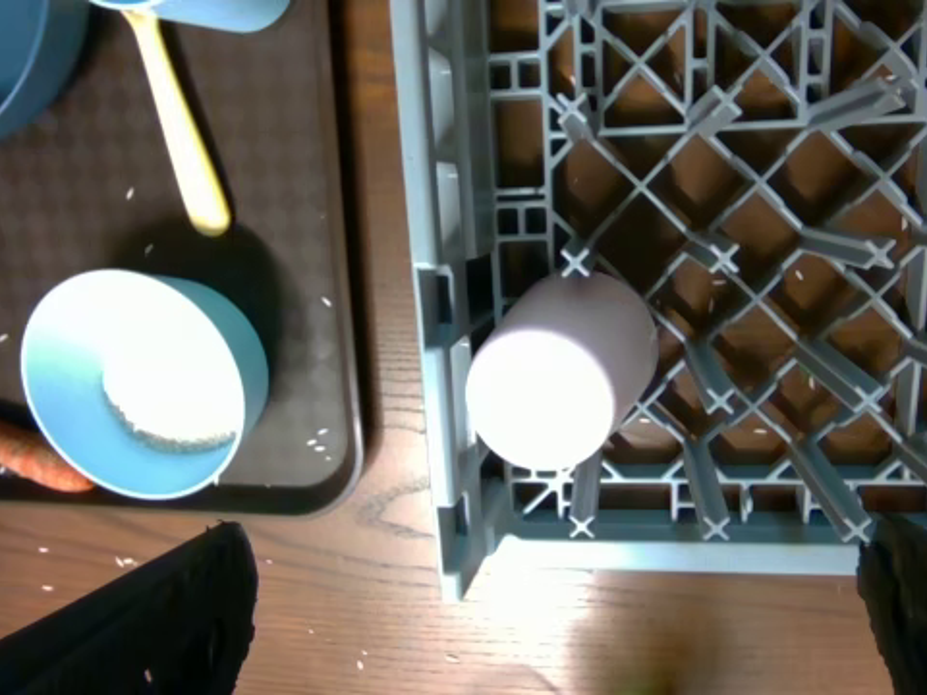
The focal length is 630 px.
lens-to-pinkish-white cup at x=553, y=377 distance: 226 mm
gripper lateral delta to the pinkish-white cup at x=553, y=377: right by 2 mm
